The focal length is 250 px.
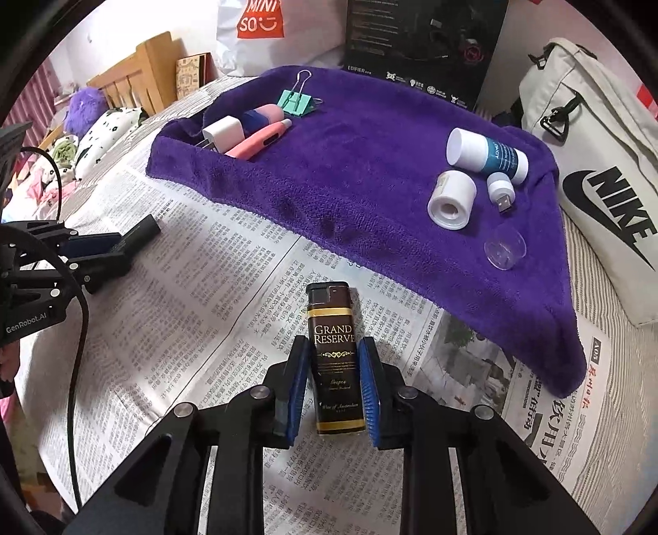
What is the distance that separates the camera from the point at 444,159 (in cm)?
19.6

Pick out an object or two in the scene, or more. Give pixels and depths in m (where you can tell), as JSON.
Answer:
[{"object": "white roll", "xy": [452, 199], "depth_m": 0.138}, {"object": "purple towel", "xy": [370, 164], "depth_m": 0.186}, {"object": "USB plug", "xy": [501, 190], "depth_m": 0.158}, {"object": "dark lighter", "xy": [335, 354], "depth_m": 0.116}, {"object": "clear cap", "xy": [505, 249]}]

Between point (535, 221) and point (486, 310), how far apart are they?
0.386 ft

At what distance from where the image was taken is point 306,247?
15.3 cm

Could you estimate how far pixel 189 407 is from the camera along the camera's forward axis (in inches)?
2.54

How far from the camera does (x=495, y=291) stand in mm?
103

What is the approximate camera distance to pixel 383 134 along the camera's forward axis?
0.688ft

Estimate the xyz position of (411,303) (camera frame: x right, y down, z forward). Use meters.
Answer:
(0.044, 0.013, 0.139)

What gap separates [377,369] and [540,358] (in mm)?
107

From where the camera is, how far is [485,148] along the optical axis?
0.537ft

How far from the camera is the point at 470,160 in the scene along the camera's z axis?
172mm

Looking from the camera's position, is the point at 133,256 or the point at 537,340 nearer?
the point at 537,340

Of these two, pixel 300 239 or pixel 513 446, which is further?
pixel 300 239

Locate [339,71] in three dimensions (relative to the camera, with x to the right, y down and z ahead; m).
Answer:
(0.006, -0.249, 0.226)

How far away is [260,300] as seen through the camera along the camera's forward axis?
136 mm

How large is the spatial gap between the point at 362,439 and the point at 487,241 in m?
0.15

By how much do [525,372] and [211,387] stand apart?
0.18m
